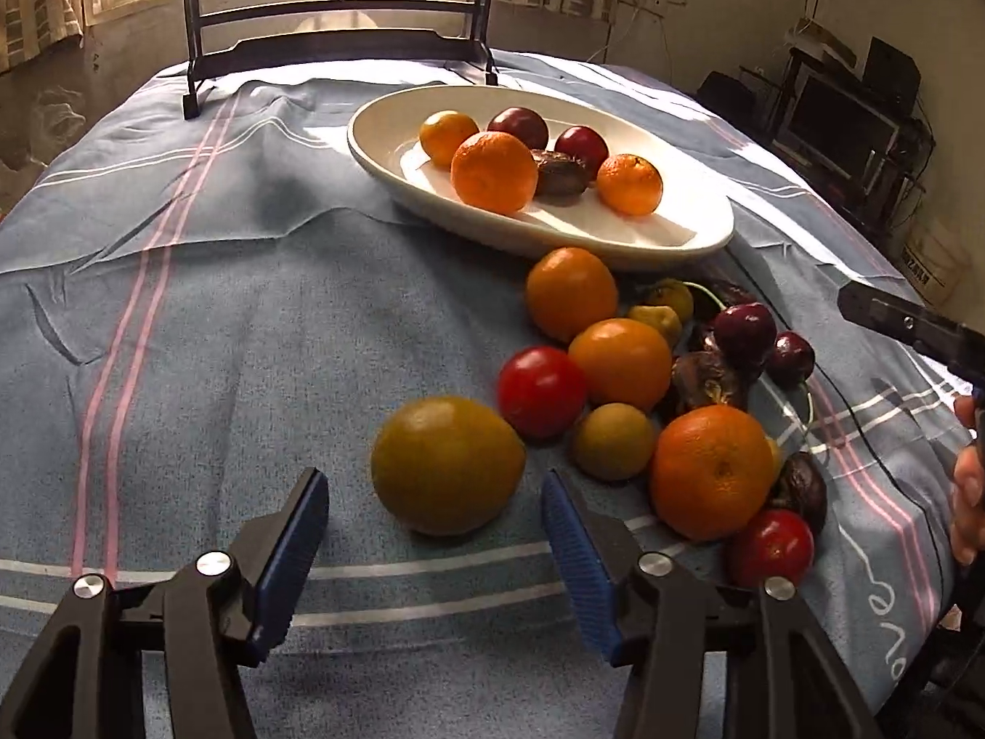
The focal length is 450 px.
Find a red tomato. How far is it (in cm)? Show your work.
Pixel: (540, 383)
Edges: (511, 358), (570, 425)
Span in the image = √((570 - 511)² + (425 - 358)²) = 89 px
Physical span ≈ 2.9 cm
Distance = focal length · physical span / span in the image = 450 · 2.9 / 89 = 14.7 cm
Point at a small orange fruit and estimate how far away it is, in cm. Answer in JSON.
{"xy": [492, 166], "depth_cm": 19.0}
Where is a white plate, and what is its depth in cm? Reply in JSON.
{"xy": [690, 225], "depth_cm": 24.3}
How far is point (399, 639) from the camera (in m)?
0.102
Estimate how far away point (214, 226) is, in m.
0.215
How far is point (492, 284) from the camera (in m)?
0.198
